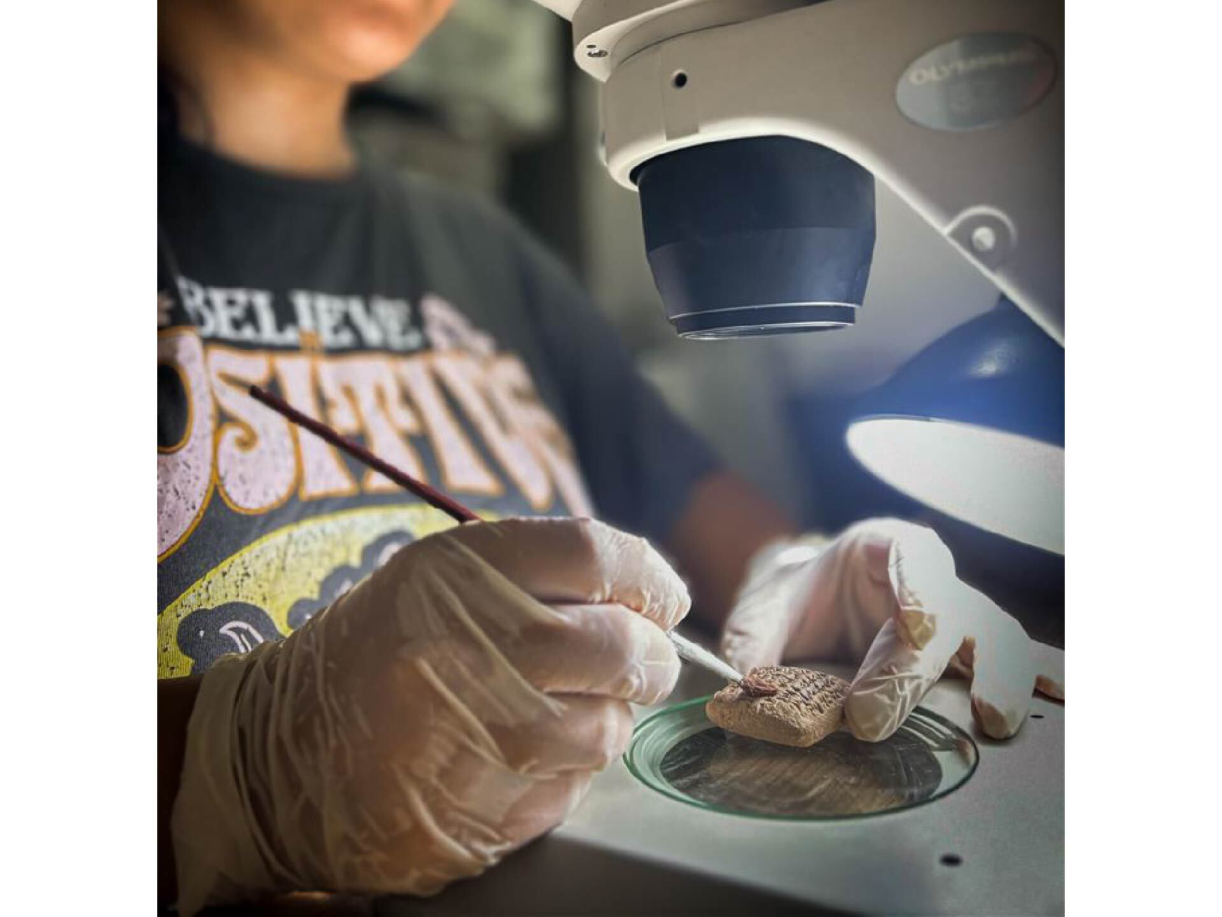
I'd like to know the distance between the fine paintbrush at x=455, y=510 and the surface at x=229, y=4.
around 20.9 centimeters

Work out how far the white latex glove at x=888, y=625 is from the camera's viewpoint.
around 39.5 centimeters

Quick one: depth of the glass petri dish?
around 38.7 centimeters

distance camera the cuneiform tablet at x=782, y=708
around 39.2 centimeters

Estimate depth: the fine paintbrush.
around 39.9 centimeters

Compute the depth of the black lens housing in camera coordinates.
around 36.4 centimeters

